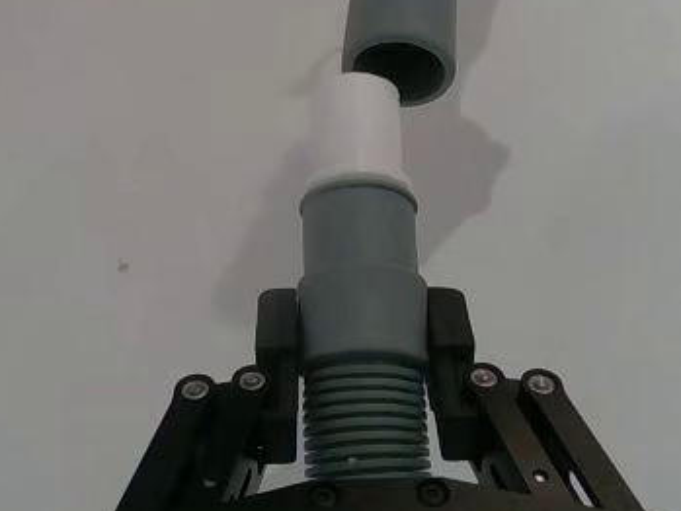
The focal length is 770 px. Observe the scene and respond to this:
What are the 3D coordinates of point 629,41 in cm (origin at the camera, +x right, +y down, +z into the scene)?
(13.4, -9.9, 35.2)

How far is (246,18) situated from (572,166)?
0.804ft

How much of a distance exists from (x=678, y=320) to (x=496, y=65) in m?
0.15

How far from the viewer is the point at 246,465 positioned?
0.14 m

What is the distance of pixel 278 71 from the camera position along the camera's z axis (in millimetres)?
440

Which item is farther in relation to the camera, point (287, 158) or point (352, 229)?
point (287, 158)

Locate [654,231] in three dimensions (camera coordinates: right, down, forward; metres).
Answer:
(0.122, -0.010, 0.297)

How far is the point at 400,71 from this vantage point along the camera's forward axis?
0.20 m

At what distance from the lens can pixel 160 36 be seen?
48.7 cm

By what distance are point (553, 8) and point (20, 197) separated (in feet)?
0.99

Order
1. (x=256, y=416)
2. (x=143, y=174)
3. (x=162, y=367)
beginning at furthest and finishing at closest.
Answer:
(x=143, y=174)
(x=162, y=367)
(x=256, y=416)

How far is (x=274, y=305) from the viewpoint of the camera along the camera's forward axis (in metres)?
0.17

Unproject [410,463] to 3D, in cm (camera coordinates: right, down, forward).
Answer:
(1.4, 4.0, 15.0)

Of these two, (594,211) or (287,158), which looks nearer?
(594,211)

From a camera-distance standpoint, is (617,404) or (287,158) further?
(287,158)

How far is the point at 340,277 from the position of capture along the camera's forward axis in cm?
16.2

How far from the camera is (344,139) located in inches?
6.89

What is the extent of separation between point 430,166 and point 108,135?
198 millimetres

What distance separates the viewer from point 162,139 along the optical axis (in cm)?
42.8

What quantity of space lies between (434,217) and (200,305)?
0.375 ft

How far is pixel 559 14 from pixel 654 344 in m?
0.18

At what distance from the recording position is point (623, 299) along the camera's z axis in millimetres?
286

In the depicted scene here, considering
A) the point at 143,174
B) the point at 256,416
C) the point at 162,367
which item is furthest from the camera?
the point at 143,174
